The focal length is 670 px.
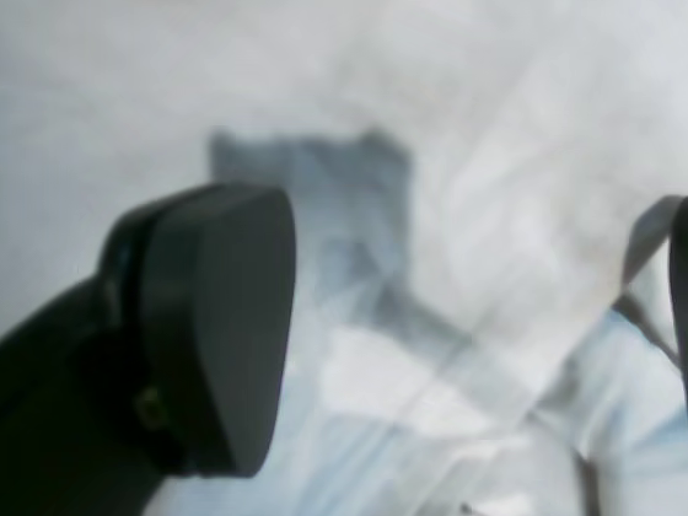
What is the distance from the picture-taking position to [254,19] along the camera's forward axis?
0.487ft

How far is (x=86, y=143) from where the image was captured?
0.16m

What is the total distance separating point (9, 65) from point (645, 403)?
153 mm

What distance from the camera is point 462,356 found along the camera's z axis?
0.15 m

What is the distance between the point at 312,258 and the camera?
15.6 centimetres

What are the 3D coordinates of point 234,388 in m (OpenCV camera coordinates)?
(-0.013, 0.016, 0.088)

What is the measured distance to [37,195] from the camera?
0.17 m

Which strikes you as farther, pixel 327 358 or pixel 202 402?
pixel 327 358

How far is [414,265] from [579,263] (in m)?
0.04

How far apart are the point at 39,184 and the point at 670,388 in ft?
0.47

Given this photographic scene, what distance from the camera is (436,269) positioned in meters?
0.15

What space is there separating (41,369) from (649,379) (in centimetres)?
11.3

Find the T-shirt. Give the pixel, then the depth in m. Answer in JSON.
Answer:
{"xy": [546, 33], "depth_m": 0.136}

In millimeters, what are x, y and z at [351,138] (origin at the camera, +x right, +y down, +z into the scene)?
(3, -26, 149)

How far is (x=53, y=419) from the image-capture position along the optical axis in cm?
7.1

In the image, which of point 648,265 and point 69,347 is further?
point 648,265

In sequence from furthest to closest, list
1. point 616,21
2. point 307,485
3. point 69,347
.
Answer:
1. point 307,485
2. point 616,21
3. point 69,347

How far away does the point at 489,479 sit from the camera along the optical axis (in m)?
0.16
